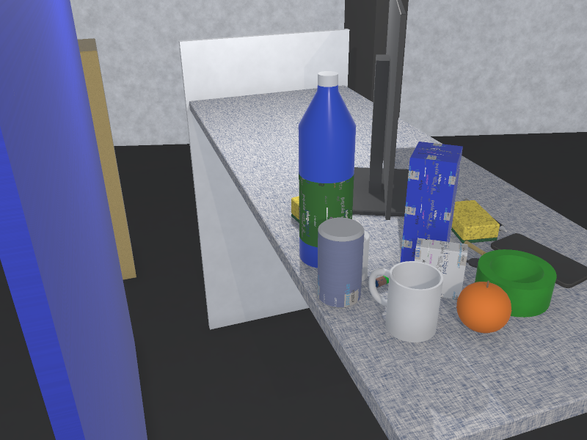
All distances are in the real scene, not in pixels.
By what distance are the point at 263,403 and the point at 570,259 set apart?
1.26m

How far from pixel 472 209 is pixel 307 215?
1.121 feet

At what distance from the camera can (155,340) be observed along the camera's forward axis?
2190 mm

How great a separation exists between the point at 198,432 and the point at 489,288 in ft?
4.35

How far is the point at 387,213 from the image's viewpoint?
910 millimetres

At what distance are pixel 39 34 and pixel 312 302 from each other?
0.51 metres

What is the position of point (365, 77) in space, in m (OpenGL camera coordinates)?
(0.263, 0.524, -2.037)

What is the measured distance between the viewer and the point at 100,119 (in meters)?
2.21

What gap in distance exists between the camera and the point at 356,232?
77.6 centimetres

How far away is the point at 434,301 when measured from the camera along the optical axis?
730 millimetres

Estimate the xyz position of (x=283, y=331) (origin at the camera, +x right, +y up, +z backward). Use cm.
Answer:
(-4.0, -44.7, -223.1)

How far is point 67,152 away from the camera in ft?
2.27

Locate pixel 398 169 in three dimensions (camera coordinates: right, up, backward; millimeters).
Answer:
(239, 114, -1258)

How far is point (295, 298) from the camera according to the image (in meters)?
2.32

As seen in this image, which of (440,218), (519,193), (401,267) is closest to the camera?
(401,267)

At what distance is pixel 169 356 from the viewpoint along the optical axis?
2110mm

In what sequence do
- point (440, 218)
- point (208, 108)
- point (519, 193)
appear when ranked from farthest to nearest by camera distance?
point (208, 108) > point (519, 193) > point (440, 218)

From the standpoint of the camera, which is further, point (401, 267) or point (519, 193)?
point (519, 193)

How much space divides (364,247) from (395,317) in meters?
0.14

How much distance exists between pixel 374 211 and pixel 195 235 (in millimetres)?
1975

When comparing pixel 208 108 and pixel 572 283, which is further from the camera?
pixel 208 108

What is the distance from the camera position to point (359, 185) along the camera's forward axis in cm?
118.7
